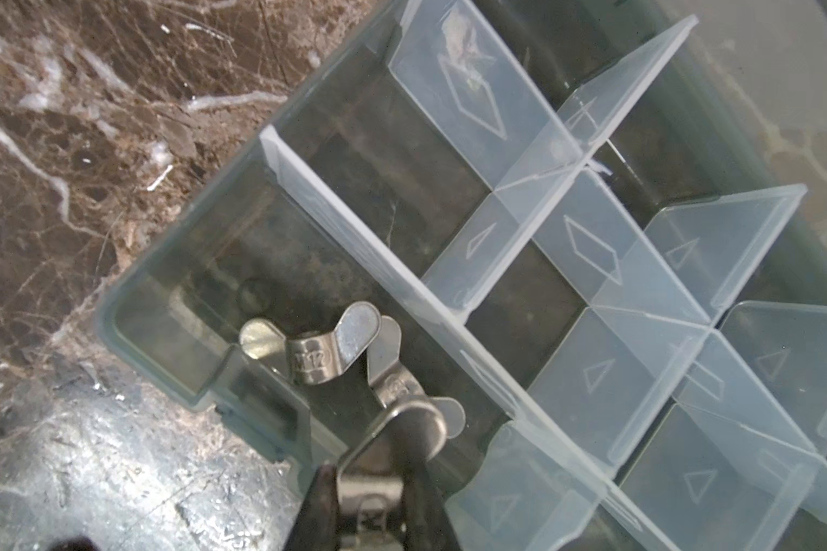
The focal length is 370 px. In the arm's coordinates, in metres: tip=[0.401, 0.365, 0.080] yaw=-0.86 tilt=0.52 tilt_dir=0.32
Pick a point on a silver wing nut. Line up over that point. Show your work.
Silver wing nut: at (414, 425)
Where the gripper would land: (372, 484)
Error right in the picture: about 0.008 m
Error up in the picture: about 0.017 m
Picture right, in the arm's axes = (cos(yaw), sin(yaw)) = (cos(-0.86), sin(-0.86)) = (0.652, -0.758)
Picture up, in the arm's axes = (-sin(yaw), cos(yaw)) = (0.758, 0.652)
Move = error right * picture right + error up * picture up = 0.008 * (0.652, -0.758) + 0.017 * (0.758, 0.652) = (0.018, 0.005) m
New position = tip + move = (0.401, 0.365) + (0.018, 0.005) = (0.419, 0.370) m
Length of the move = sqrt(0.018^2 + 0.005^2) = 0.019 m
Lined up to begin with (within 0.02 m)? 0.019 < 0.02, so yes
